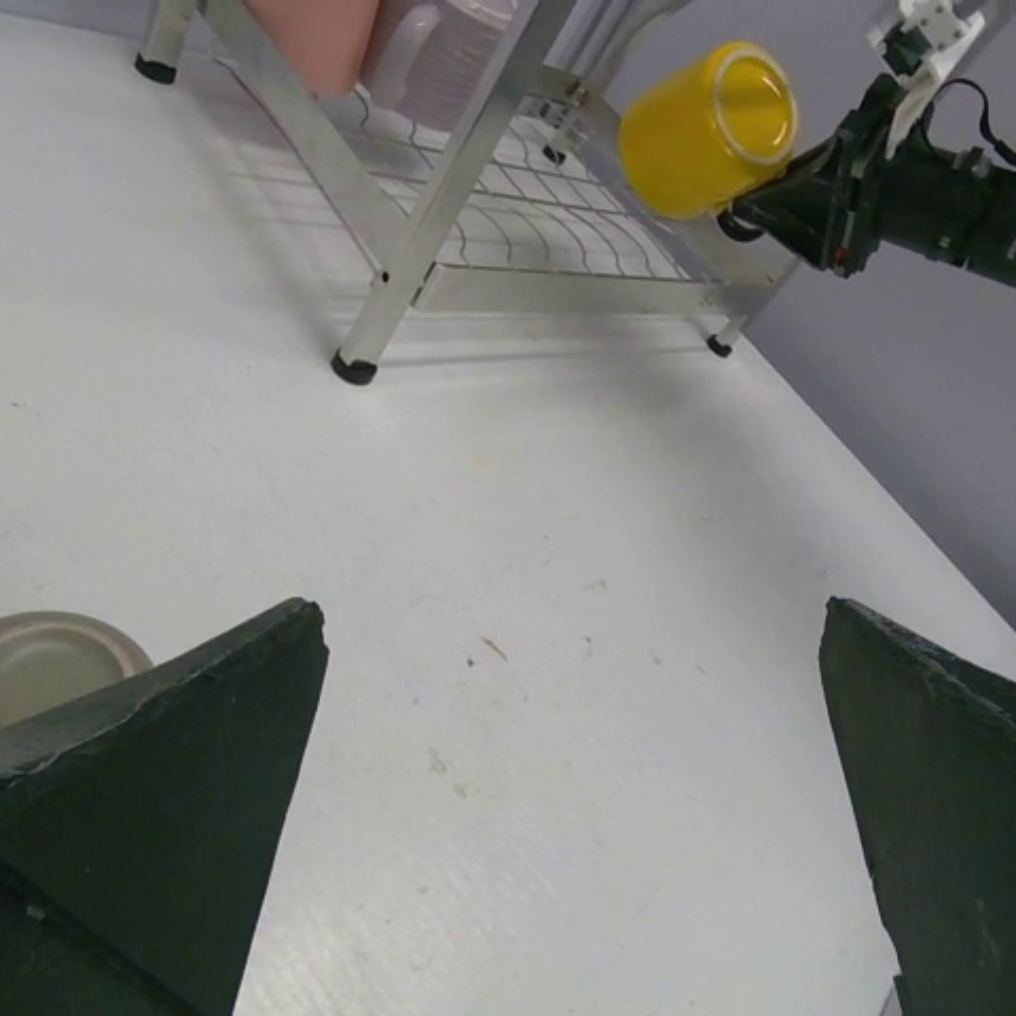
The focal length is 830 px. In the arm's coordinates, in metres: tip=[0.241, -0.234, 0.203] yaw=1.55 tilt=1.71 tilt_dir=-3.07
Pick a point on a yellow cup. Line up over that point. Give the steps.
Yellow cup: at (712, 132)
Spot straight below the gripper: (259, 954)
Error right in the picture ≈ 0.085 m
Error up in the picture ≈ 0.426 m
Picture right, in the arm's axes = (cos(yaw), sin(yaw)) = (cos(1.55), sin(1.55)) = (0.021, 1.000)
Picture up, in the arm's axes = (-sin(yaw), cos(yaw)) = (-1.000, 0.021)
Move = error right × picture right + error up × picture up = 0.085 × (0.021, 1.000) + 0.426 × (-1.000, 0.021) = (-0.424, 0.094) m
Goal = tip + move = (0.241, -0.234) + (-0.424, 0.094) = (-0.183, -0.140) m
Length of the move = √((-0.424)² + 0.094²) = 0.434 m
Lined up already (within 0.02 m)? 0.434 ≥ 0.02, so no
